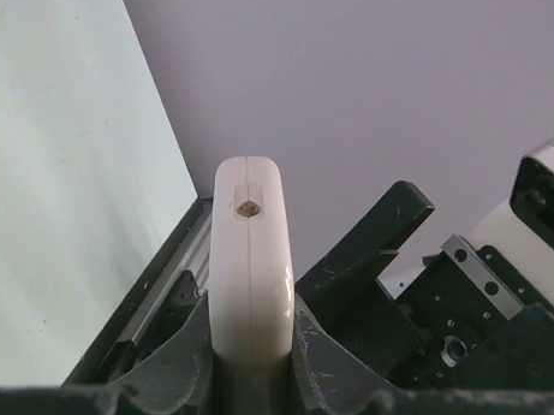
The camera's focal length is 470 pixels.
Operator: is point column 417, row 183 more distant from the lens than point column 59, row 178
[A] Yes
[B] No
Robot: A
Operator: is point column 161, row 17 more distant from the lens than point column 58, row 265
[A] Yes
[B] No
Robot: A
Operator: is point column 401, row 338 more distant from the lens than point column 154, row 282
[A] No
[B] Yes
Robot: A
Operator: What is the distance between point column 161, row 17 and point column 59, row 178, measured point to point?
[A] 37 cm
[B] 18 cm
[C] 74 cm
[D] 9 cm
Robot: A
